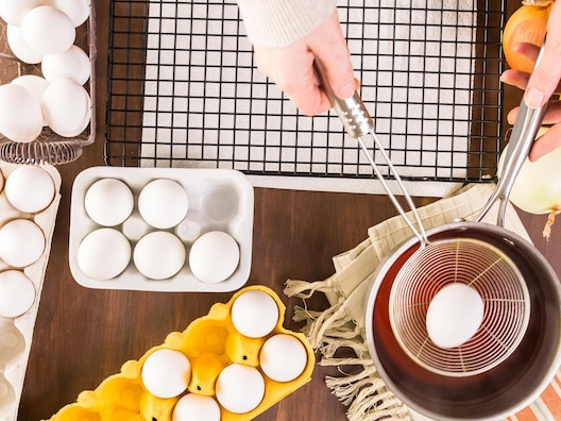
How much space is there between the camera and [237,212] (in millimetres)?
717

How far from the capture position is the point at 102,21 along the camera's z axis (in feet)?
2.51

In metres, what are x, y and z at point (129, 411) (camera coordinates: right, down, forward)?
(-0.19, 0.25, 0.73)

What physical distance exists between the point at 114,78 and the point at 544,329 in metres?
0.59

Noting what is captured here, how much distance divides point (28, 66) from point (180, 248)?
312mm

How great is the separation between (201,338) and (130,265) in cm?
13

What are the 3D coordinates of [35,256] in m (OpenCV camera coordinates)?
(-0.29, 0.06, 0.71)

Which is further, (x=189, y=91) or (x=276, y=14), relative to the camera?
(x=189, y=91)

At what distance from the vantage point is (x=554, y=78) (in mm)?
544

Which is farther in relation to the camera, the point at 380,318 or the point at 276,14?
the point at 380,318

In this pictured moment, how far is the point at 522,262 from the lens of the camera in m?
0.63

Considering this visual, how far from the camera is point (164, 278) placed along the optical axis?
682mm

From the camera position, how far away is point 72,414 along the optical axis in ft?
2.37

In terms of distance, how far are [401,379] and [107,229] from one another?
37cm

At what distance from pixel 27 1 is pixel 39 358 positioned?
44cm

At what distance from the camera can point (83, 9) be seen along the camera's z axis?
0.69 meters

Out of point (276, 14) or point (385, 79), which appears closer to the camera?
point (276, 14)

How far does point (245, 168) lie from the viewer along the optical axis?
0.75 m

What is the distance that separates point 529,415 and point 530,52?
44 centimetres

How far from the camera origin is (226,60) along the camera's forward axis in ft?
2.45

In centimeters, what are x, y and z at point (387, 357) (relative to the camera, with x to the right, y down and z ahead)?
(12, 16, 65)
